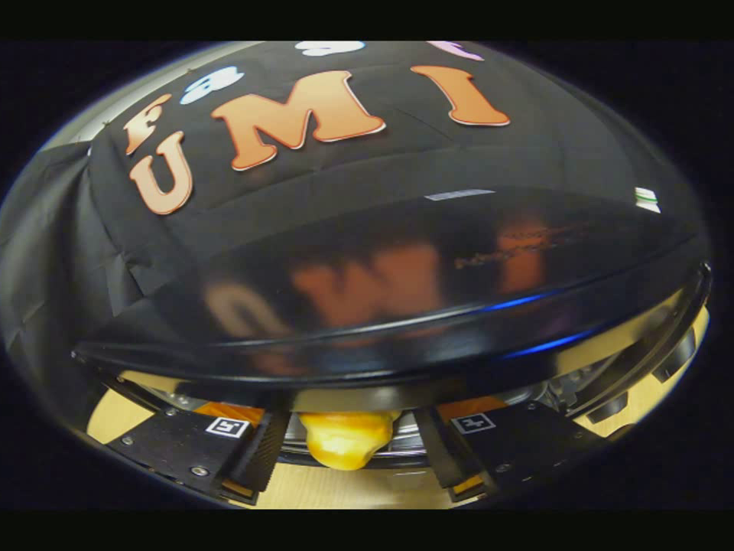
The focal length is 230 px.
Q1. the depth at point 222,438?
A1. Close to 2.0 in.

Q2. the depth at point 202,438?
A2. Close to 1.8 in.

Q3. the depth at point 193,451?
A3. Close to 1.5 in.

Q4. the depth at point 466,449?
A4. Close to 2.3 in.

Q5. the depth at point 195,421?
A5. Close to 2.1 in.

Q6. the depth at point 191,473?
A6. Close to 1.1 in.

